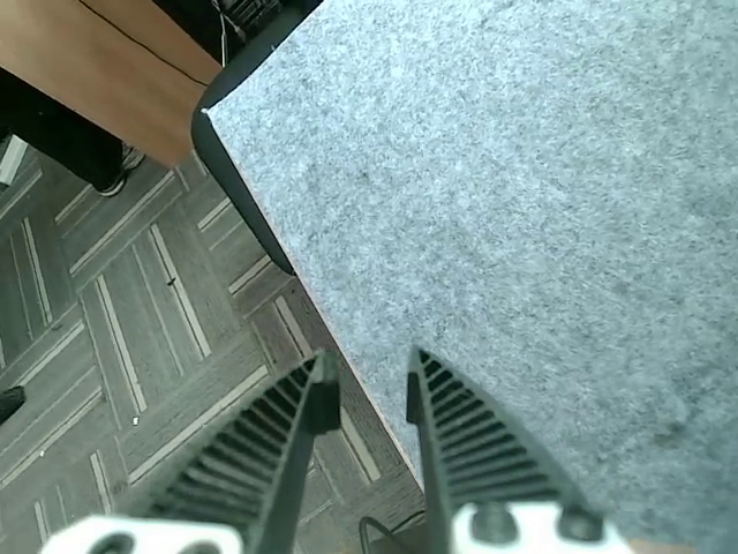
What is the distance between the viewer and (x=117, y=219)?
1.56 metres

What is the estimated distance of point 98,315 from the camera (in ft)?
4.85

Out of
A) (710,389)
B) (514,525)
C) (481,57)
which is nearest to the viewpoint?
(514,525)

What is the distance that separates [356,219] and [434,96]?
0.10 meters

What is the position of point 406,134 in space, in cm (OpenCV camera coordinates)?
(2.7, -9.8, 35.7)

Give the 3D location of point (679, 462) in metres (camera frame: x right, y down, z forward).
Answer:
(0.144, 0.084, 0.239)

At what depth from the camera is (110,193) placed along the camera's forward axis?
159.6 cm

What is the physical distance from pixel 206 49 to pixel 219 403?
0.91 m

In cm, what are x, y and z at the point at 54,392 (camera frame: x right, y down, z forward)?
(-87.8, 32.3, 147.0)

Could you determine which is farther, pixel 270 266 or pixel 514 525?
pixel 270 266

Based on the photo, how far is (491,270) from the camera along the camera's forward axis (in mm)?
305

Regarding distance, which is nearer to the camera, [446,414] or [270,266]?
[446,414]

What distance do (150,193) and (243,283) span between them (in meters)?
0.48

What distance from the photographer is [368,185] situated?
0.36 metres

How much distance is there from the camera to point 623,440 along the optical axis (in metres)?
0.25

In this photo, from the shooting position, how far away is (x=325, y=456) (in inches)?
41.79

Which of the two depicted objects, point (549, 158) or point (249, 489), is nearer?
point (249, 489)

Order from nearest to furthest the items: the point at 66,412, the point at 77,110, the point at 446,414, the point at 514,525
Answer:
the point at 514,525
the point at 446,414
the point at 77,110
the point at 66,412

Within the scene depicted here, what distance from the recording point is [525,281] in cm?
29.5

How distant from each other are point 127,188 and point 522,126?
1.51 meters

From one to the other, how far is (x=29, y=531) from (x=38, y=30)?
1.24m

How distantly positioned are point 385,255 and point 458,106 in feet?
0.36

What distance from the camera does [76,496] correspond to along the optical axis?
1324mm
